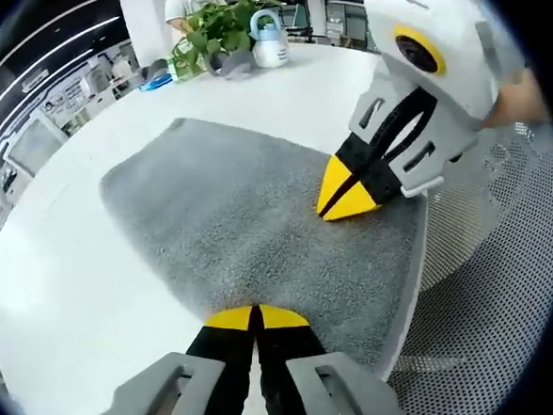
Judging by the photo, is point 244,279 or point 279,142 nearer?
point 244,279

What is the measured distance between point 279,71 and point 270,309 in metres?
0.591

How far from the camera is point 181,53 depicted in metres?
0.468

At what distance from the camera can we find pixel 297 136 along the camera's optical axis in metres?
0.249

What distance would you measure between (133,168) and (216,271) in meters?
0.206

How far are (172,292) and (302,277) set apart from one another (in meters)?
0.098

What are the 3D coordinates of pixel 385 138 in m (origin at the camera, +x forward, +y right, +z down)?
(0.114, 0.074, -0.046)

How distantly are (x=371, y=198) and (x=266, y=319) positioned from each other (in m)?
0.099

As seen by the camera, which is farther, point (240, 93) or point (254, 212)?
point (240, 93)

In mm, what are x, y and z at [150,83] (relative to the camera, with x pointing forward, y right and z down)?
(561, -486, -505)

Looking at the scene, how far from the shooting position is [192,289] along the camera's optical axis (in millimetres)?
127

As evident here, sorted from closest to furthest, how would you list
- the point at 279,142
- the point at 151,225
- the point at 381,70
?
the point at 381,70 < the point at 151,225 < the point at 279,142

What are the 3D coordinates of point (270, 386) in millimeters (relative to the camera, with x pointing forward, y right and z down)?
(47, -1, 60)

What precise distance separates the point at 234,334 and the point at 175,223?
0.399 feet

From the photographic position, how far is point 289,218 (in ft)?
0.521

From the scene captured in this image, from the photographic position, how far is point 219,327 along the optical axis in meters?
0.075

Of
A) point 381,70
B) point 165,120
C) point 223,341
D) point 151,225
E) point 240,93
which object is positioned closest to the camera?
point 223,341

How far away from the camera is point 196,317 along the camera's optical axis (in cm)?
11.7

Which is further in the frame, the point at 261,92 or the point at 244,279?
the point at 261,92

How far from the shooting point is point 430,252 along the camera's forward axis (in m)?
0.137

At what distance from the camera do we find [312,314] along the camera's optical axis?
11.4 cm

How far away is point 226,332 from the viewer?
72 mm
